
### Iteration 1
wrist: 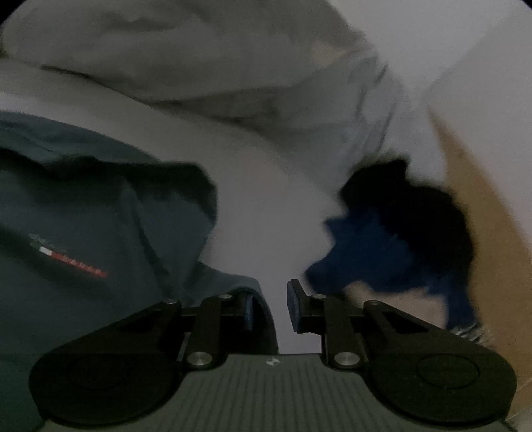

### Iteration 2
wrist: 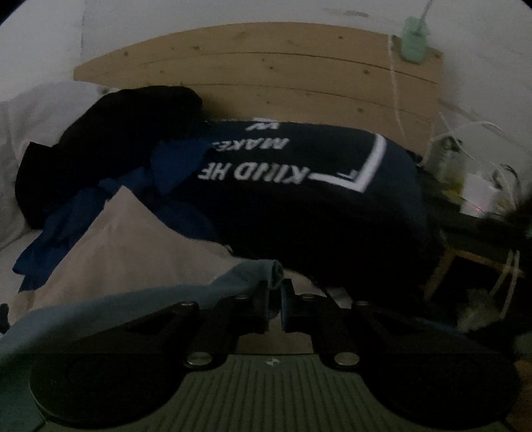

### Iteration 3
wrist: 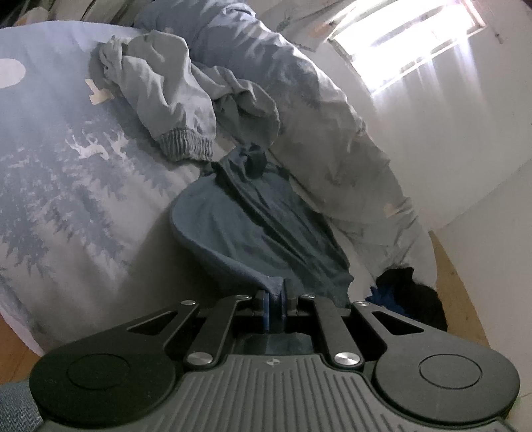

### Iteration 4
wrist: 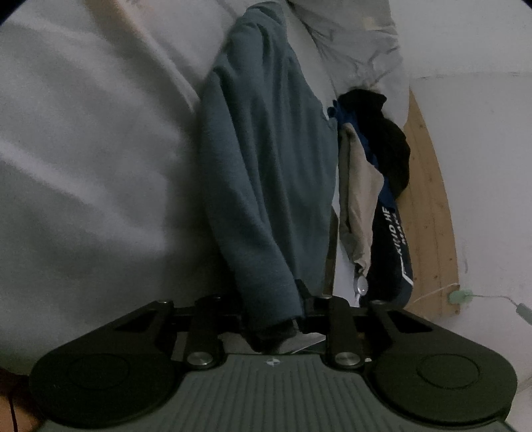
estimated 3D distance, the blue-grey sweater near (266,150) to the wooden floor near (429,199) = 1.120 m
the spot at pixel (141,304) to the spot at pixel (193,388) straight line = 0.080 m
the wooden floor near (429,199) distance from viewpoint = 1.028 m
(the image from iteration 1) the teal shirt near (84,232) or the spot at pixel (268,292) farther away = The spot at pixel (268,292)
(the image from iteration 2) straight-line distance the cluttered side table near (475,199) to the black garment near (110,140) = 0.720 m
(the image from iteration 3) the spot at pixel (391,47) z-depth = 1.053 m
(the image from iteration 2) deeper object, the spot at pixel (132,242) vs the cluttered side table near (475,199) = The cluttered side table near (475,199)
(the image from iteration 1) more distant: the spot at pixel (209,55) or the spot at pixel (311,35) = The spot at pixel (311,35)
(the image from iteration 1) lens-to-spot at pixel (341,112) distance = 0.453 m
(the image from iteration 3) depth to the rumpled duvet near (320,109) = 0.683 m
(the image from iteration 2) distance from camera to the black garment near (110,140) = 0.402 m
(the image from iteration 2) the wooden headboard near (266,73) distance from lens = 0.513 m
